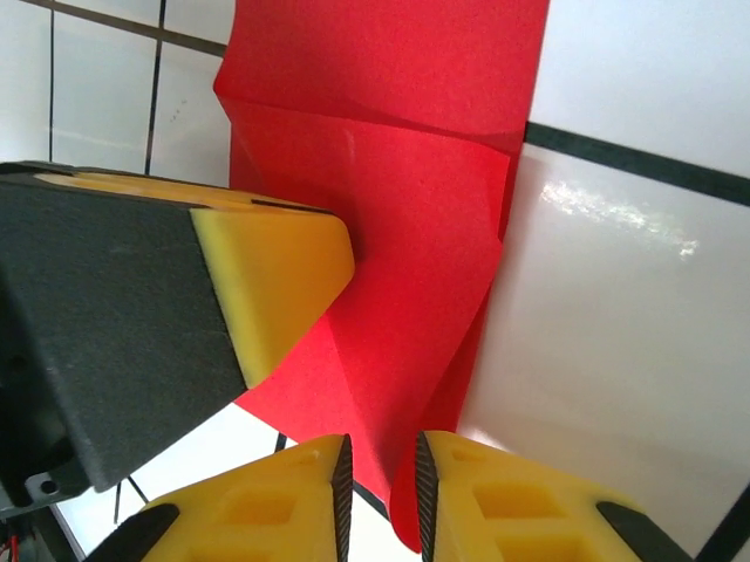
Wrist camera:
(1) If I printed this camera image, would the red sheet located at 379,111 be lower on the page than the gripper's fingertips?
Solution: No.
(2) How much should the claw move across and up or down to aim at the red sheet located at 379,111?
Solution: Needs 1 millimetre to the left and 61 millimetres up to point at the red sheet located at 379,111.
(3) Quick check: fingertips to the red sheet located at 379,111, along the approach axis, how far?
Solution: That'd be 47 millimetres.
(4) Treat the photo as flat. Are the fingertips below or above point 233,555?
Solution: In the photo, the fingertips are above point 233,555.
